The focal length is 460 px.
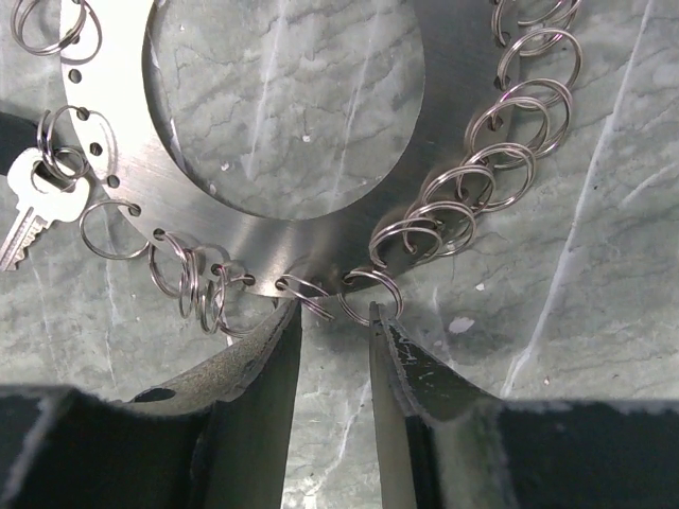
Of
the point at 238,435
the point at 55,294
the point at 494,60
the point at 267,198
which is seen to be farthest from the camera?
the point at 55,294

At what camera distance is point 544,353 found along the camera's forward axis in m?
0.158

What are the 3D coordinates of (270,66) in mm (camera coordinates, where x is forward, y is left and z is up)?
(142, 21, 58)

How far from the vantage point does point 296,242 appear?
0.155 m

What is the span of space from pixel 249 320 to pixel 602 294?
12.2cm

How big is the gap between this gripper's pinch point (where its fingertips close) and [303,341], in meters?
0.026

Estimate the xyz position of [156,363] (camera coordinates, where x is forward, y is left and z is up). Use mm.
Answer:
(178, 70, -42)

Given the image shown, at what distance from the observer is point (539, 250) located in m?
0.148

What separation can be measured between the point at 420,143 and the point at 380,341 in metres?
0.066

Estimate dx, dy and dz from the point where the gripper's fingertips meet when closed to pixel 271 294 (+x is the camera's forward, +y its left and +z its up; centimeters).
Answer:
(1.2, 2.2, 0.4)

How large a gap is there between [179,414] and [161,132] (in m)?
0.115

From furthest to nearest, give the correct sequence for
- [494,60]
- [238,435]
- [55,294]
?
1. [55,294]
2. [494,60]
3. [238,435]

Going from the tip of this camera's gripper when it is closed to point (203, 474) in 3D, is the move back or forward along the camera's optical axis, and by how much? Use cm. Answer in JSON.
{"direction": "back", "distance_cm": 9.4}

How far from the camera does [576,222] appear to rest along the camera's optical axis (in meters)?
0.144

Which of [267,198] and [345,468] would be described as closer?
[267,198]

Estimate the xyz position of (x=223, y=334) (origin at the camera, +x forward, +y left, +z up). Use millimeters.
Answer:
(171, 43, -30)

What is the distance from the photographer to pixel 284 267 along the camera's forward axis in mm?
158

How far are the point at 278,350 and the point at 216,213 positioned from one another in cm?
6.8

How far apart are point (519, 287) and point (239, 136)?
105 mm

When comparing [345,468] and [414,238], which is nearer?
[414,238]

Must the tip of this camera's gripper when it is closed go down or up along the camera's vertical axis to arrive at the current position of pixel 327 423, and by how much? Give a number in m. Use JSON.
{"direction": "down", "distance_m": 0.047}

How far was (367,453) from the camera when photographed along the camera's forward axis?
0.178m

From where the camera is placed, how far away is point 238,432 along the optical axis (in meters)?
0.070

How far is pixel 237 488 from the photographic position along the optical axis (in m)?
0.070

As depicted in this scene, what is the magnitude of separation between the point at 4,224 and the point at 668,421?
201 mm

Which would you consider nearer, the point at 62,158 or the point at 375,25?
the point at 375,25

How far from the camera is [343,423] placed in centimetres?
17.6
